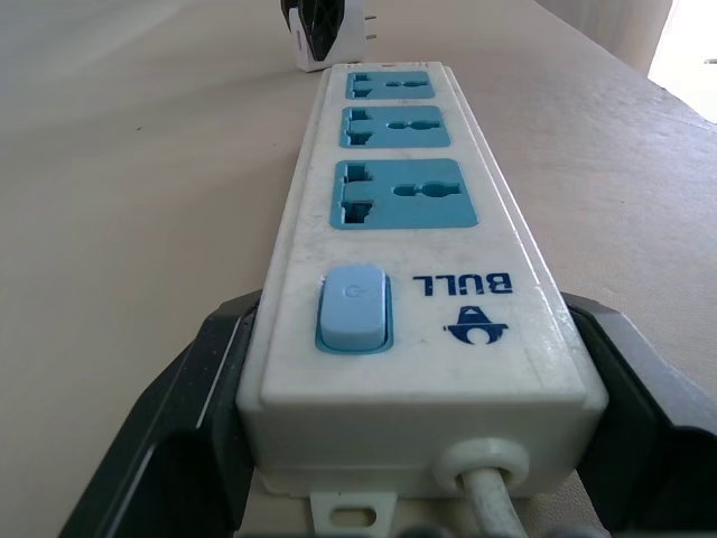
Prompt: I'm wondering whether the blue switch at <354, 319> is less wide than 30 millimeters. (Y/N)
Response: Y

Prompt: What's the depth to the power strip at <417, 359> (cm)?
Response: From the viewpoint of this photo, the power strip at <417, 359> is 6.9 centimeters away.

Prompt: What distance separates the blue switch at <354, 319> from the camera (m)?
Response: The blue switch at <354, 319> sits 0.072 meters from the camera.

